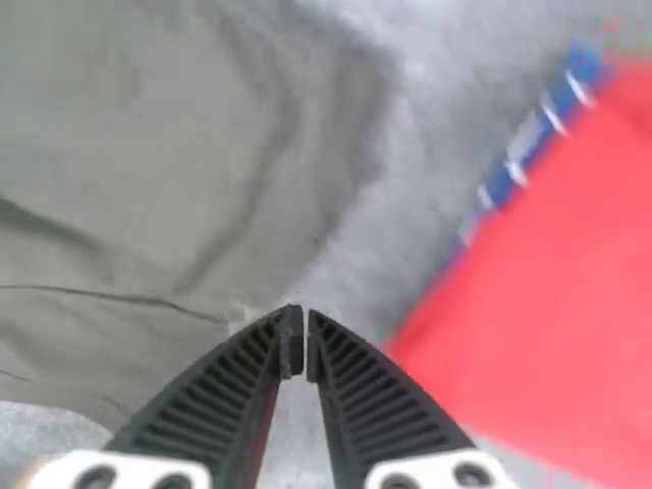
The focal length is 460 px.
Q: how far away is pixel (x=377, y=22) from the camera in this shot
[centimetres] Roughly is fine. Don't use digits.
A: Eighteen centimetres.
Q: Order pixel (x=144, y=150) and pixel (x=179, y=419) by distance to the camera: which is closest?
A: Pixel (x=179, y=419).
Q: The olive shirt at (x=154, y=173) is how far from the camera (centimetres)? Roughly is fine. Don't use digits.
A: Twenty centimetres.
Q: depth from camera for pixel (x=179, y=69)
[centimetres] Roughly is fine. Don't use digits.
A: Nineteen centimetres.
